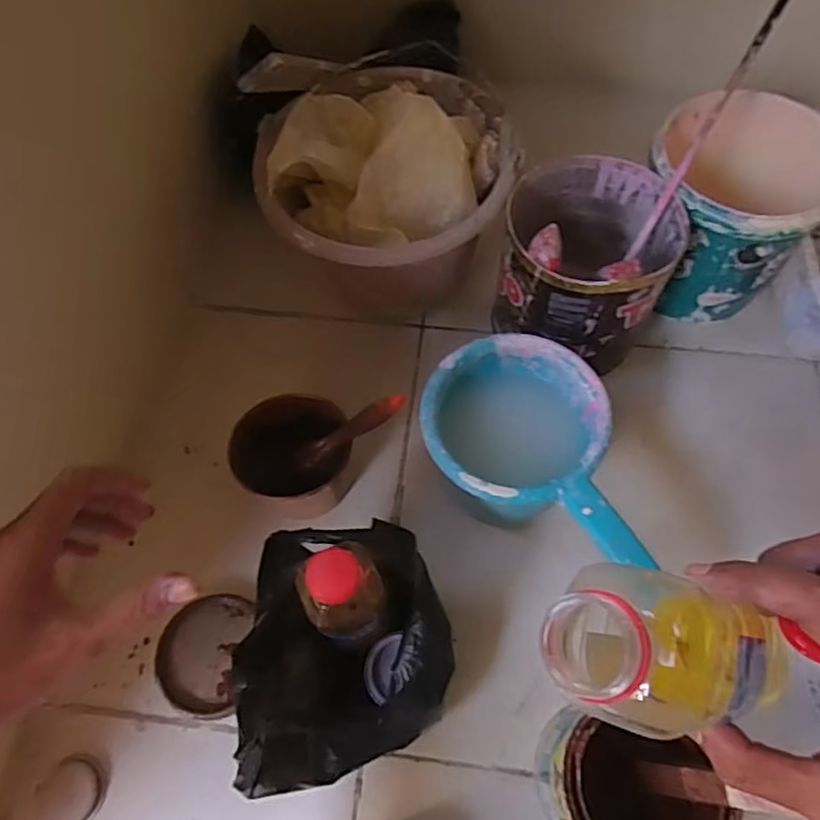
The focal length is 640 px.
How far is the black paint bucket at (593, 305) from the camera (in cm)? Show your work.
Edges: (624, 159), (549, 339)
True span ≈ 18.3 cm
Span in pixels = √((624 - 549)² + (339 - 159)²) = 195 px
Depth = focal length × true span / span in pixels = 640 × 18.3 / 195 = 60.1 cm
